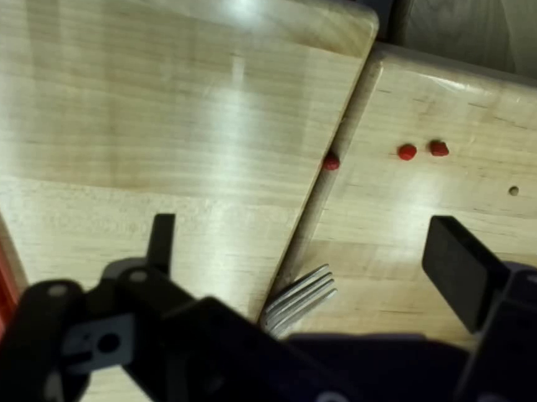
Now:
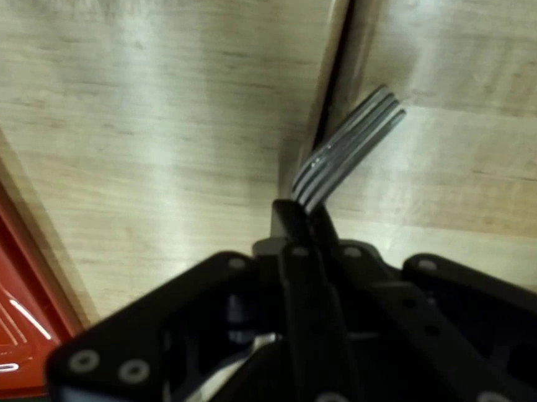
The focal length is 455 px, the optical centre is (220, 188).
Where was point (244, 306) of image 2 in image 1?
on the gripper
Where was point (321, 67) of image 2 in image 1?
[279, 261]
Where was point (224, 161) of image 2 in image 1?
hidden
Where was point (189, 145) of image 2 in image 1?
hidden
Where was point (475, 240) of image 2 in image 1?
hidden
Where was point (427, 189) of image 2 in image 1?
[329, 321]
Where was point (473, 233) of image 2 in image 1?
hidden
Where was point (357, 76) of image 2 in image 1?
[298, 264]
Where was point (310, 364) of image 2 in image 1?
on the gripper
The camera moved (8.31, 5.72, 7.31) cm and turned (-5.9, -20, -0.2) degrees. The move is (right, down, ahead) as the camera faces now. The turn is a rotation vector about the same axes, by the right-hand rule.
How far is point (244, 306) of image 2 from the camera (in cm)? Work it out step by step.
Same point in image 1: it moves with the camera, so can't triangulate
Depth by eye ~ 12.0 cm
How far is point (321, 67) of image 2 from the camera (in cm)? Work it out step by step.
Same point in image 1: (279, 261)
Lens distortion: small
Corrected for the turn = (279, 261) rotated by (5.9, 20, 0.2) degrees = (454, 219)
Disparity in y = 219 - 67 = 152 px
Pixels from centre = 219 - 188 = 31 px
Depth = (focal length * move down - pixels from centre * move ahead) / disparity = (455 * 5.72 - 31 * 7.31) / 152 = (2602.6 - 226.61) / 152 = 2375.99 / 152 = 15.6 cm
